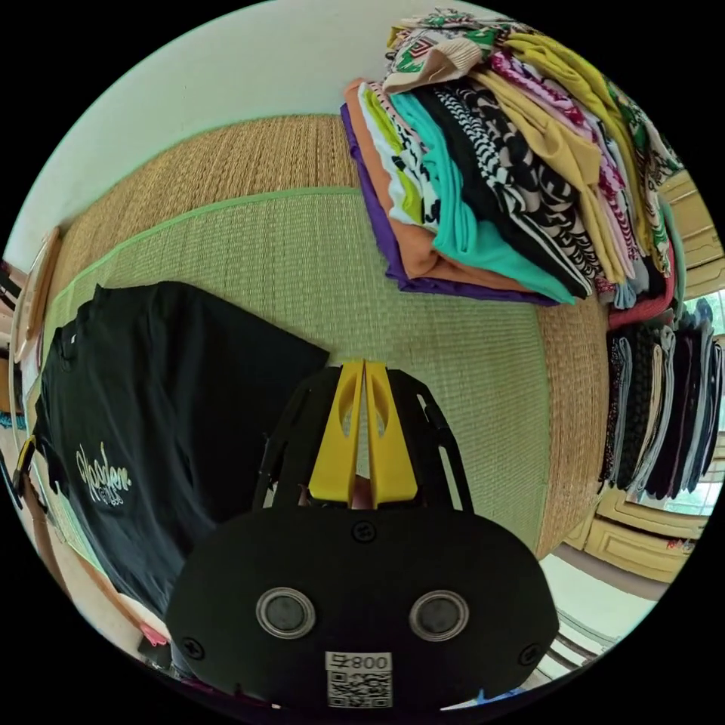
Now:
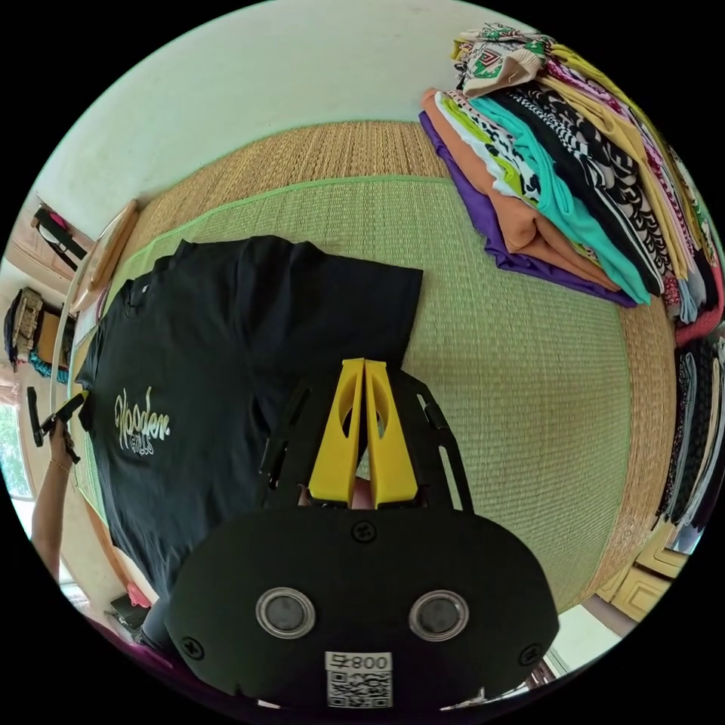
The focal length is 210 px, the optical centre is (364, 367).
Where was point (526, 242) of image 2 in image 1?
[426, 269]
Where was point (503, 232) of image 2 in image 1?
[403, 260]
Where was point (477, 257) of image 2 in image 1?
[379, 281]
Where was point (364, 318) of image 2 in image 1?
[268, 364]
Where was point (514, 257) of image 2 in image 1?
[416, 281]
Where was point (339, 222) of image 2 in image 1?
[239, 255]
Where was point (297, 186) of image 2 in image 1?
[200, 210]
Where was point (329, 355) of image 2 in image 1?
[243, 403]
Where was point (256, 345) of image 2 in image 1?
[179, 400]
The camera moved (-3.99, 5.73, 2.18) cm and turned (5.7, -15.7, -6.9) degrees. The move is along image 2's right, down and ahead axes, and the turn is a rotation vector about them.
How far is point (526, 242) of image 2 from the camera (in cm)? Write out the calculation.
Match in image 1: (426, 269)
Lens distortion: too large to triangulate
Estimated depth ≈ 14.9 cm
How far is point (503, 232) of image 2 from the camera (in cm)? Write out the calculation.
Match in image 1: (403, 260)
Lens distortion: too large to triangulate
Estimated depth ≈ 16.2 cm
